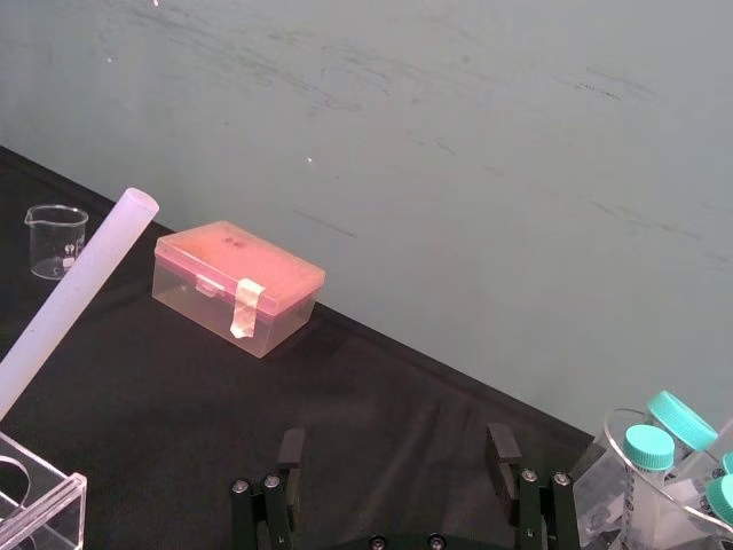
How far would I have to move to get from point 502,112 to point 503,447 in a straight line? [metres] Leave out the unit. 0.536
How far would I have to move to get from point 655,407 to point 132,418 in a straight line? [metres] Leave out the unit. 0.307
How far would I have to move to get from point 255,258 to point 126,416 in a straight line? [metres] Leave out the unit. 0.157
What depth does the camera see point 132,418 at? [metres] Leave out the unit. 0.271
